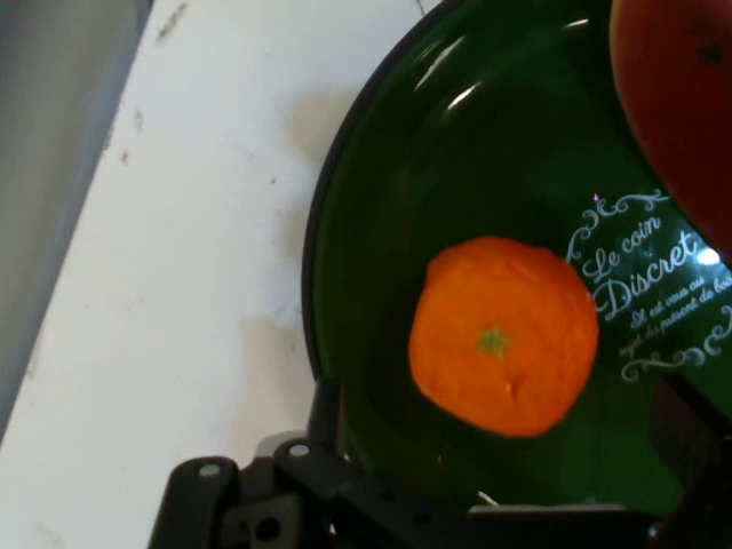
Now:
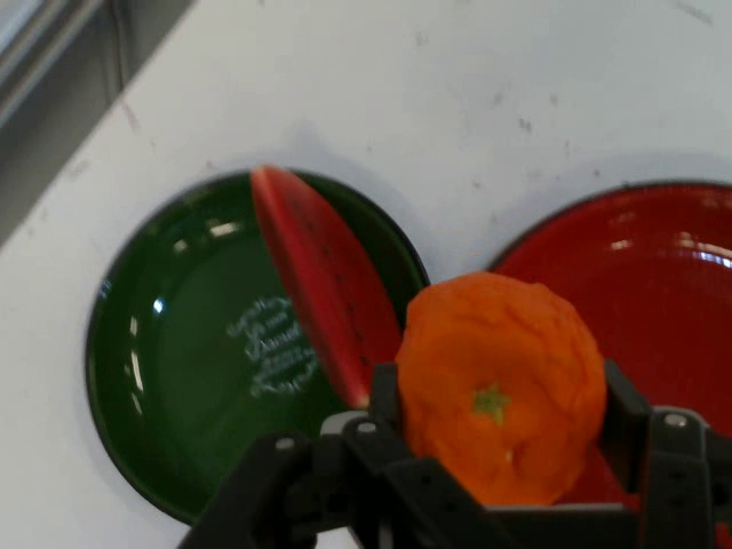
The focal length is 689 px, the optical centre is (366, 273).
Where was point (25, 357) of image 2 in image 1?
[190, 377]
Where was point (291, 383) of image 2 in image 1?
[700, 350]
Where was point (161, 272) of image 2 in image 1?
[395, 194]
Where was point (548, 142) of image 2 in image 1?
out of view
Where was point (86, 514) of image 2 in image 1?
out of view
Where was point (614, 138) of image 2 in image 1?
out of view
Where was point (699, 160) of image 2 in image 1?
out of view
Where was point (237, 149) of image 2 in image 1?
out of view
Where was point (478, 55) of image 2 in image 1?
out of view
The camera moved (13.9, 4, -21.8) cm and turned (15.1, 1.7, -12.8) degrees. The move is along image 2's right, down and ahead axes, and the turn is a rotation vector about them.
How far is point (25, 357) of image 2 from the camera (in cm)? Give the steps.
Same point in image 1: (190, 377)
Lens distortion: small
Corrected for the turn = (190, 377) rotated by (-15.1, -1.7, 12.8) degrees = (113, 526)
Disparity in y = 526 − 357 = 169 px
Pixels from centre = 526 − 273 = 253 px
Depth = (focal length × move down − pixels from centre × move ahead) ÷ disparity = (689 × 4 − 253 × (-21.8)) ÷ 169 = (2756 − (-5515.4)) ÷ 169 = 8271.4 ÷ 169 = 48.9 cm
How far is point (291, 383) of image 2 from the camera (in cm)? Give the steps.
Same point in image 1: (700, 350)
Lens distortion: small
Corrected for the turn = (700, 350) rotated by (-15.1, -1.7, 12.8) degrees = (653, 618)
Disparity in x = 653 − 291 = 362 px
Pixels from centre = 653 − 366 = 287 px
Depth = (focal length × move right − pixels from centre × move ahead) ÷ disparity = (689 × 13.9 − 287 × (-21.8)) ÷ 362 = (9577.1 − (-6256.6)) ÷ 362 = 15833.7 ÷ 362 = 43.7 cm
